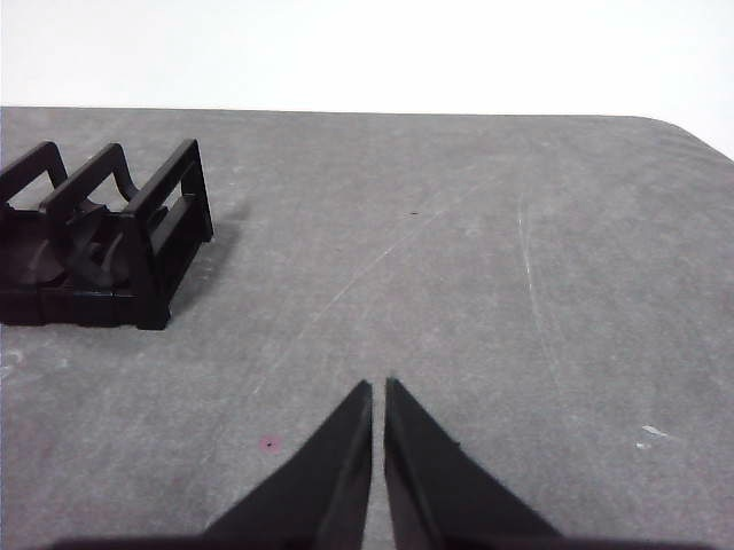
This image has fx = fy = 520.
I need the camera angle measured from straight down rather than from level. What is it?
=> about 56 degrees
